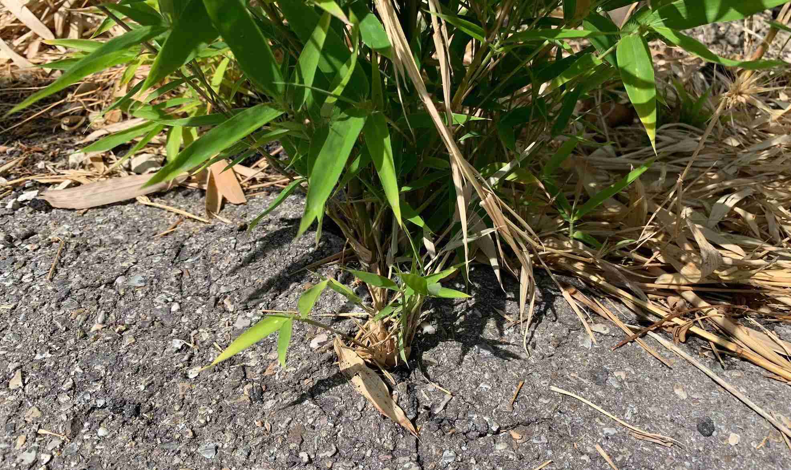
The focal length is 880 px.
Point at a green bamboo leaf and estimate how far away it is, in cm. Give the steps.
Position in the image: (93, 62)
Endpoints: (6, 115), (158, 26)
Apparent span = √((158 − 6)² + (115 − 26)²) = 176 px
Physical span ≈ 13.0 cm
Distance from the camera = focal length × physical span ÷ apparent span = 880 × 13.0 ÷ 176 = 65.0 cm
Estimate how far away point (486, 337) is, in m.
0.881
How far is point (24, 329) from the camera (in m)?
0.867
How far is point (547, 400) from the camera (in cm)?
82.5
